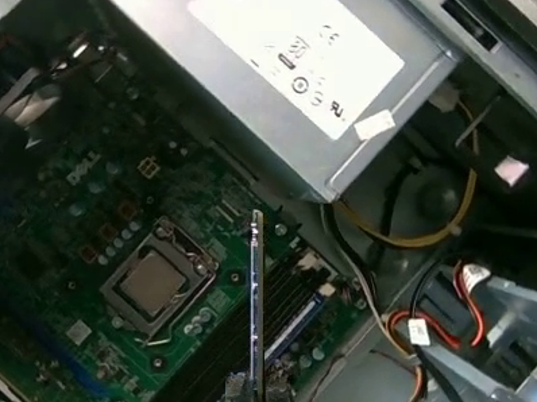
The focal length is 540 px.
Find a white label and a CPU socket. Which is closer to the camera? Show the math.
White label: pixel (270, 12), depth ~ 21.1 cm
CPU socket: pixel (167, 270), depth ~ 34.3 cm
Comparison: 21.1 < 34.3
Closer to the camera: white label
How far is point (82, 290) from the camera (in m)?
0.35
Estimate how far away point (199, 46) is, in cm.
21.0
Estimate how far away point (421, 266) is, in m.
0.36
